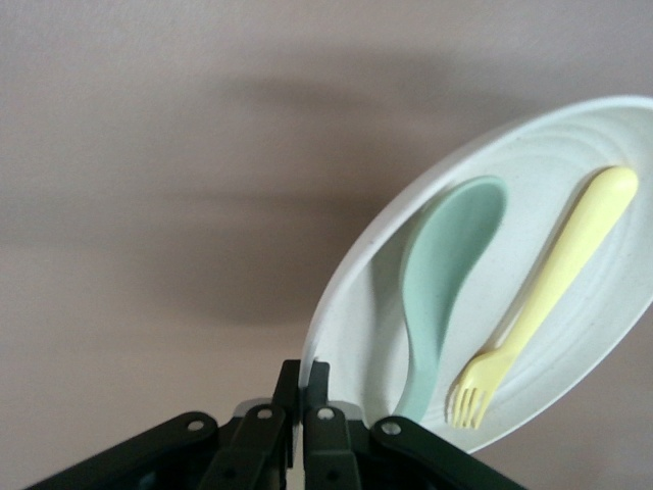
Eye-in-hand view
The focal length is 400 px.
Operator: does the plate near (531, 184) exceed 13 inches in distance from the camera
Robot: No.
Operator: Could you check which is nearer to the camera, point (490, 409) or point (277, 177)?
Robot: Point (490, 409).
Operator: I'd like to know which is nearer the camera: the spoon near (438, 275) or the fork near (546, 296).
Robot: The spoon.
Operator: Range to point (252, 52)?
Robot: 9.7 inches.
